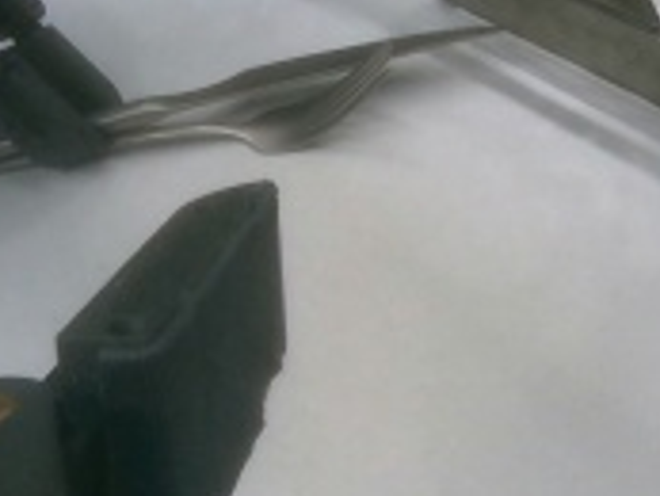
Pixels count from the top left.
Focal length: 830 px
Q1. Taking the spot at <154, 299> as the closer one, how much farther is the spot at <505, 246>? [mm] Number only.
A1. 158

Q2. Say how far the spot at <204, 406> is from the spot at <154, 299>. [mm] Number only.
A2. 11

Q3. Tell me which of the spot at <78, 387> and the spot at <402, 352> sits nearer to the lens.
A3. spot at <78, 387>

